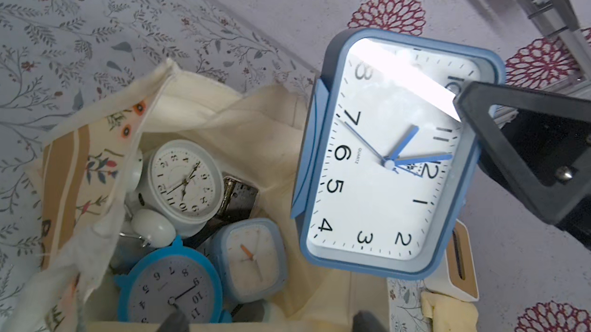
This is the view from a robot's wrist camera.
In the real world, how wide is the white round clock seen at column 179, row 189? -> ~100 mm
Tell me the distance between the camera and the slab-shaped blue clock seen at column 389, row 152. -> ~182 mm
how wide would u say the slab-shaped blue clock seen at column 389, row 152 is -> ~101 mm
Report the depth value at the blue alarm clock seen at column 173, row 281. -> ~337 mm
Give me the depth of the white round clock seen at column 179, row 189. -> ~367 mm
